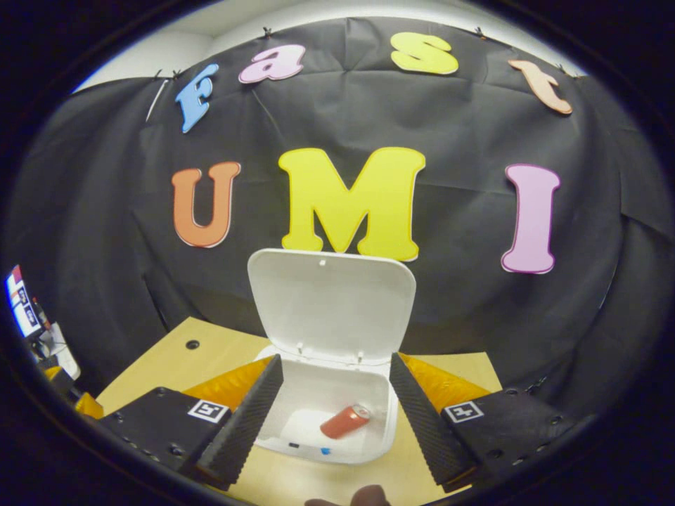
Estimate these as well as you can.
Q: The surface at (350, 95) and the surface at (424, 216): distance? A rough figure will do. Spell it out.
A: Forty centimetres.
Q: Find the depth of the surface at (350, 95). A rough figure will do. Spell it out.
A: Forty-four centimetres.
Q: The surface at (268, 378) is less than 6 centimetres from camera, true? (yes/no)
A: No.
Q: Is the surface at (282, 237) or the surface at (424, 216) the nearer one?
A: The surface at (424, 216).
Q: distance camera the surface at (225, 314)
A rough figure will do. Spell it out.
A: Sixty-eight centimetres.
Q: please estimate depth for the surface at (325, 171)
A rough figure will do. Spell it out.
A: Fifty centimetres.
